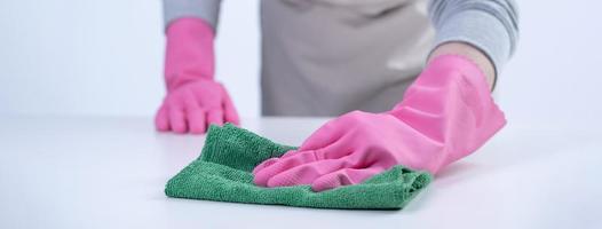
distance from camera to the pink rubber glove at x=395, y=133:
1.53 m
